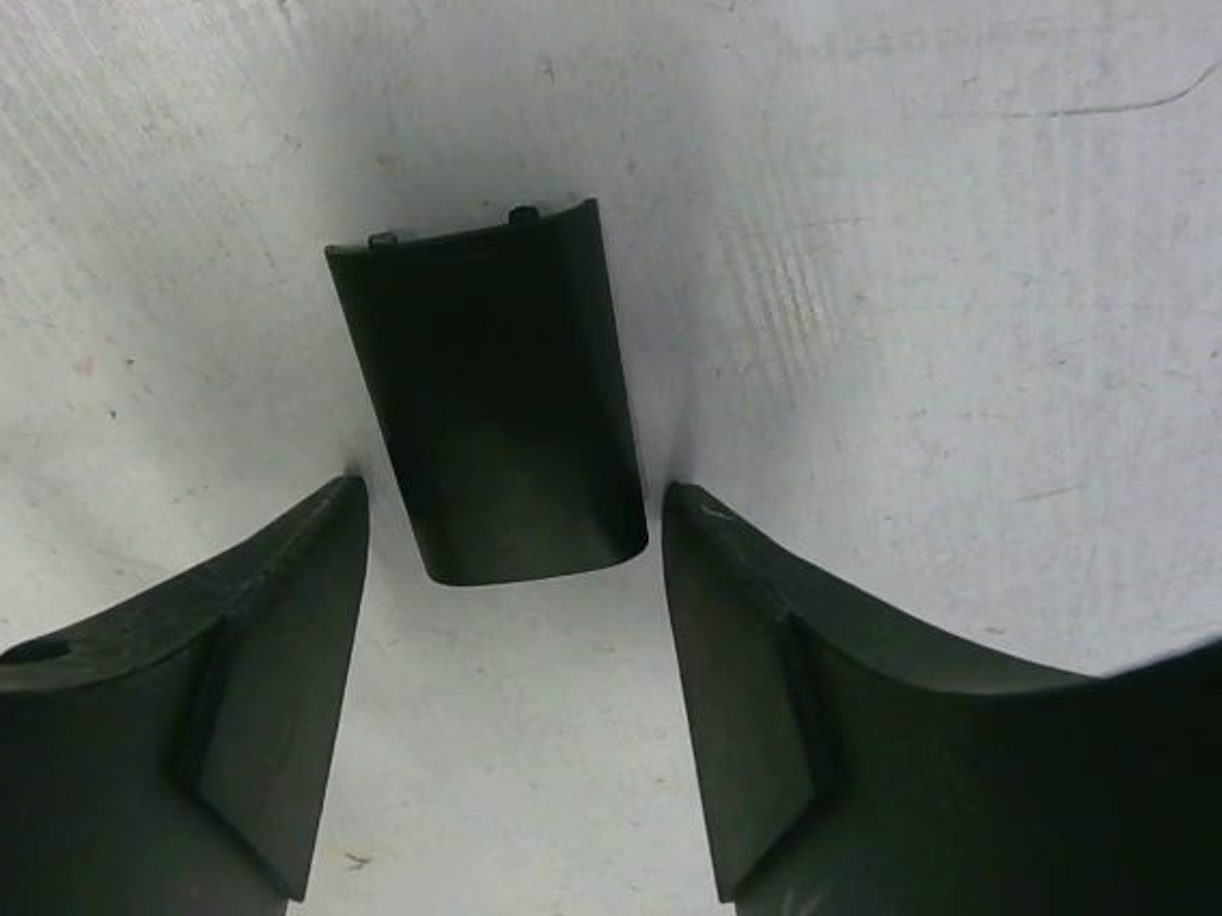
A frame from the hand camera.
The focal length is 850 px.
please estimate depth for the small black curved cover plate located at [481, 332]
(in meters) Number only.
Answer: 0.12
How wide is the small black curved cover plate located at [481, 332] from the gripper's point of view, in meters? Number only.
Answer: 0.04
